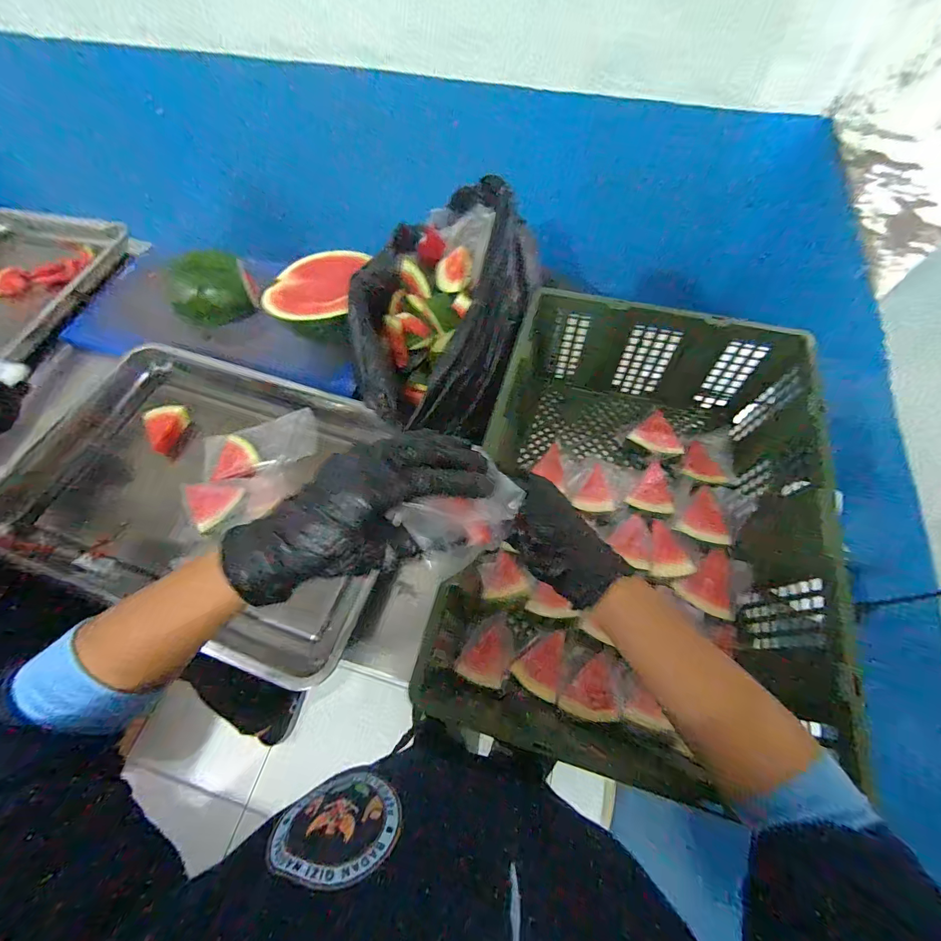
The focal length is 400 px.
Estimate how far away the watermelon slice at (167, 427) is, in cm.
67.4
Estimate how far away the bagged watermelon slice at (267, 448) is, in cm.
64.9
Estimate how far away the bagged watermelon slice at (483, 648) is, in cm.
49.1
